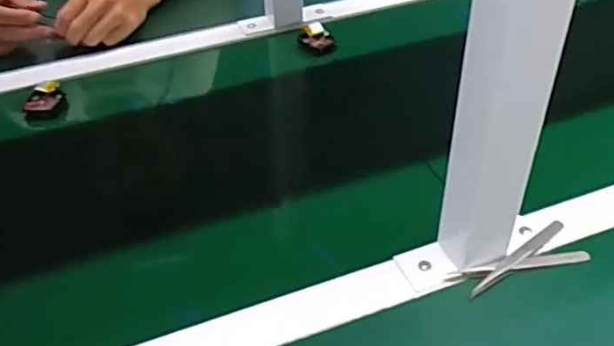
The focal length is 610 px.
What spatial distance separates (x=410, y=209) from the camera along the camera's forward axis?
578 millimetres

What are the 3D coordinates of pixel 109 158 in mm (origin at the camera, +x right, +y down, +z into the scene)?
(-286, -21, 882)

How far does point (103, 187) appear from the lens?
0.921 meters

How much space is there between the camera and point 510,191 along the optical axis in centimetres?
42.4

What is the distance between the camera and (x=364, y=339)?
1.458ft

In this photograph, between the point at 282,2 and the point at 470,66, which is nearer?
the point at 470,66

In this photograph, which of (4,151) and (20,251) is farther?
(20,251)

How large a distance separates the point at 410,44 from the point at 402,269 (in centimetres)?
37.0

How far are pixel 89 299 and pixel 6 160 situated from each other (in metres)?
0.288

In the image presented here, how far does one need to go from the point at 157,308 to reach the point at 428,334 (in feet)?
0.900

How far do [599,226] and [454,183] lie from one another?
0.481 feet

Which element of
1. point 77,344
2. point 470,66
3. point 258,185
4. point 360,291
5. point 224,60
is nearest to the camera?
point 470,66

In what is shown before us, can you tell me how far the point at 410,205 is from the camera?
1.885 ft

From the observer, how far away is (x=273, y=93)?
0.835 metres

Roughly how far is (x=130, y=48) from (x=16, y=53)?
144mm

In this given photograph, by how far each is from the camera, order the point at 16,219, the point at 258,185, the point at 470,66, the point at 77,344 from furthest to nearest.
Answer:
1. the point at 258,185
2. the point at 16,219
3. the point at 77,344
4. the point at 470,66

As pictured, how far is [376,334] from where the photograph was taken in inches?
17.57

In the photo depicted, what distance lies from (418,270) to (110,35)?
1.584ft

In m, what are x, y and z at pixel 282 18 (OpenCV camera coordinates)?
(-0.030, -0.191, 0.755)

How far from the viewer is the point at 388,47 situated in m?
0.750

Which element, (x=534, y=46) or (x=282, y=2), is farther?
(x=282, y=2)

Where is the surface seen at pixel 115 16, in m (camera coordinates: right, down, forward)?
(-0.232, -0.190, 0.740)

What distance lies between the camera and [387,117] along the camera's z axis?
81.0 cm
